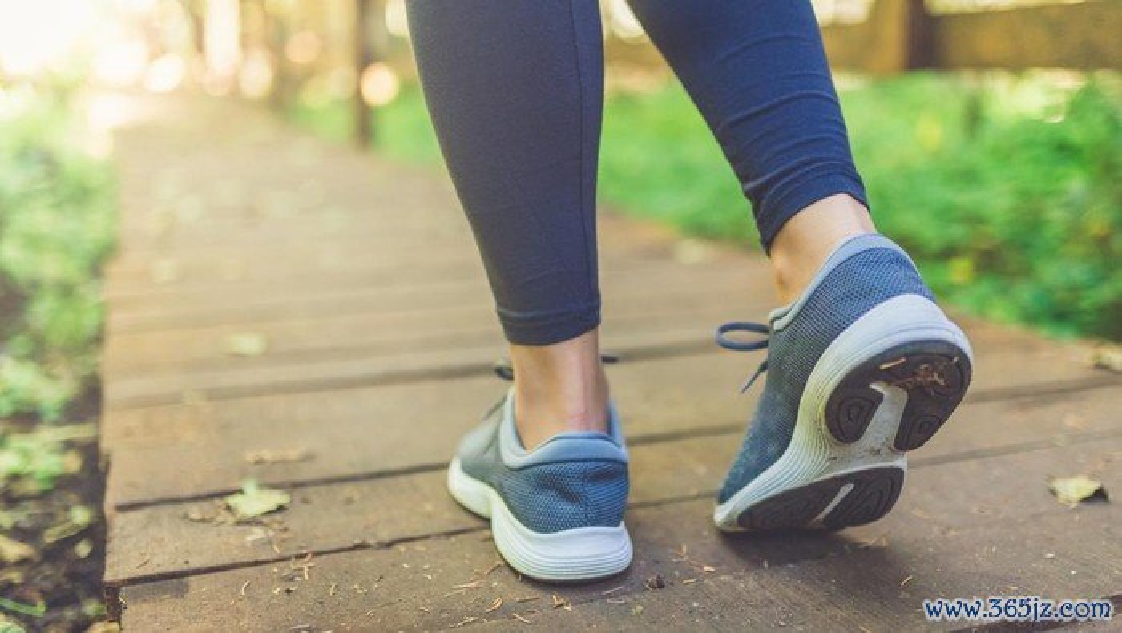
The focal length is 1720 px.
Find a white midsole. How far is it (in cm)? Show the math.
Position in the image: (819, 388)
Endpoints: (742, 529), (932, 305)
Size in pixels = sqrt((932 - 742)^2 + (529 - 305)^2) = 294 px
Physical size ≈ 15.6 cm
Depth = focal length * physical size / size in pixels = 1720 * 15.6 / 294 = 91.3 cm
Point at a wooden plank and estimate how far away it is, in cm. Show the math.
Position in the image: (481, 359)
Endpoints: (113, 359), (1082, 351)
Size in pixels = sqrt((1082 - 113)^2 + (359 - 351)^2) = 969 px
Physical size ≈ 80.2 cm
Depth = focal length * physical size / size in pixels = 1720 * 80.2 / 969 = 142.4 cm
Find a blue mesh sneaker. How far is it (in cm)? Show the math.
Position in the image: (845, 393)
Endpoints: (774, 528), (909, 262)
Size in pixels = sqrt((909 - 774)^2 + (528 - 262)^2) = 298 px
Physical size ≈ 15.8 cm
Depth = focal length * physical size / size in pixels = 1720 * 15.8 / 298 = 91.2 cm
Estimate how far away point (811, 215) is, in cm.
94.3
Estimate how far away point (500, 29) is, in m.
0.91
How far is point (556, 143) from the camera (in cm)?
93.3
